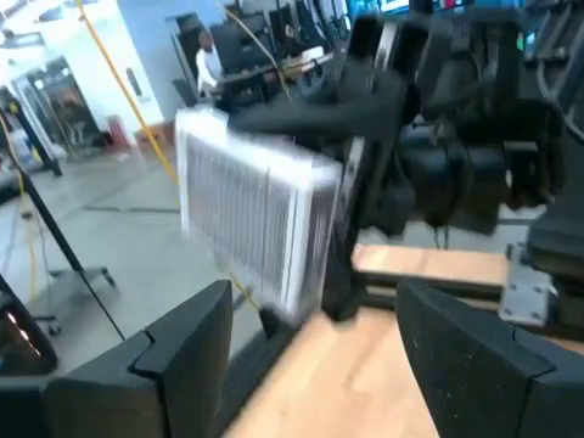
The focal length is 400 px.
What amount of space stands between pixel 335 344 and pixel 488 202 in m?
0.38

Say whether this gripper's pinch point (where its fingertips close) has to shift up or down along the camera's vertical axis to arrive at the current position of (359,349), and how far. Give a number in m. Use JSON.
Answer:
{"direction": "down", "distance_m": 0.171}

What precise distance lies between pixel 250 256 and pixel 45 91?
571.0 centimetres

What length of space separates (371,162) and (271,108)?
5.9 cm

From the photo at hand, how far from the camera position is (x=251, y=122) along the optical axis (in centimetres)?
17.8

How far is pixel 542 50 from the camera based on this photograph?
346mm

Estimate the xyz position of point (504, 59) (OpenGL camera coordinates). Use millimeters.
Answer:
(136, 103, -258)

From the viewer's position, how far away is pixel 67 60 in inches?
190.99

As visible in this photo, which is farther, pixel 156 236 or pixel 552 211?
pixel 156 236

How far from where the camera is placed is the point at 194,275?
8.535 ft

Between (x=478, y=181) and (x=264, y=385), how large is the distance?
429mm

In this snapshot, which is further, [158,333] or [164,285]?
[164,285]

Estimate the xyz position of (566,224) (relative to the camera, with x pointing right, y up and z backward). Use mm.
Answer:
(303, -6, -445)

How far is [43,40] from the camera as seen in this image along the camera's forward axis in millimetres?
4709

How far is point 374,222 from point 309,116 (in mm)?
81

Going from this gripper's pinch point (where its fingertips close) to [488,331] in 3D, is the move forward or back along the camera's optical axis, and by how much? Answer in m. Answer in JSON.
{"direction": "back", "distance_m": 0.036}

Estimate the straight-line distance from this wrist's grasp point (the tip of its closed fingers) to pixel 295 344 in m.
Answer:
0.54

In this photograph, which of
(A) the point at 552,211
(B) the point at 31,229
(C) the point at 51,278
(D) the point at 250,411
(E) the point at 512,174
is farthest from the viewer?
(B) the point at 31,229

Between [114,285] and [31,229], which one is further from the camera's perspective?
[31,229]

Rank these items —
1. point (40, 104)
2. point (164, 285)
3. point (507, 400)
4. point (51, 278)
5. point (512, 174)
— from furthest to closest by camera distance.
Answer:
point (40, 104) > point (51, 278) > point (164, 285) > point (512, 174) > point (507, 400)

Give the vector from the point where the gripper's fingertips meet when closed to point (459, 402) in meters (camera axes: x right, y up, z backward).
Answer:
(0.027, -0.016, 0.032)

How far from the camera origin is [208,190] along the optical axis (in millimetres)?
187

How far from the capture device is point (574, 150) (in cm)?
42.9

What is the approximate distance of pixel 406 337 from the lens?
99 mm

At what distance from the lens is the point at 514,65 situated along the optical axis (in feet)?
0.86

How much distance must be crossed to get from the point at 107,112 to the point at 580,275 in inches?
226.03

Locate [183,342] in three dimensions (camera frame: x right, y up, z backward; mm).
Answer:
(-19, -22, -68)
